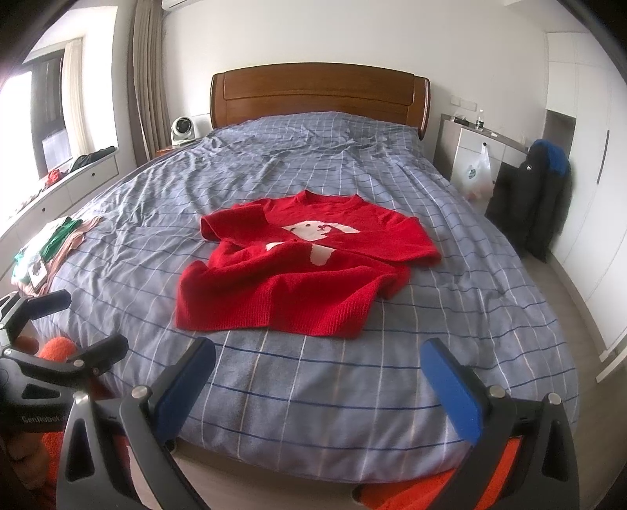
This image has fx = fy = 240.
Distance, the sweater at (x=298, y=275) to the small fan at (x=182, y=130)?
roughly 2221 millimeters
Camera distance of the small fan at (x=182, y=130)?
roughly 1686 millimeters
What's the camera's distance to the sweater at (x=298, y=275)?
roughly 316 millimeters
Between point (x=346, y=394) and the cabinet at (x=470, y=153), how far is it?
roughly 1697 millimeters
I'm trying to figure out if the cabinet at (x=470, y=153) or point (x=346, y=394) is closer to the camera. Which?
point (x=346, y=394)
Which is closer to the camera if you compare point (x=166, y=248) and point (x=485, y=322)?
point (x=485, y=322)
